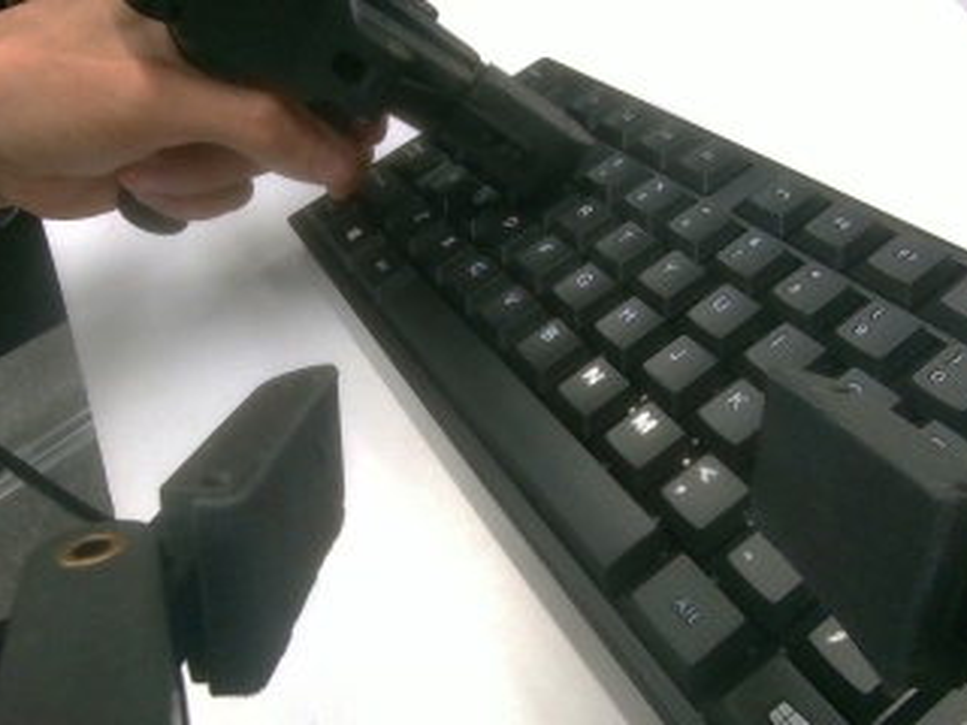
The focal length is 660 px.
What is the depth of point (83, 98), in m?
0.182
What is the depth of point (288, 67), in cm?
17.2
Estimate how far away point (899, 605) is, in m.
0.068
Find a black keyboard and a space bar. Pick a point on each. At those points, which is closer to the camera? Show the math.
Black keyboard: at (584, 315), depth: about 17.9 cm
Space bar: at (608, 533), depth: about 13.9 cm
Compare the depths: 13.9 < 17.9
Closer to the camera: space bar
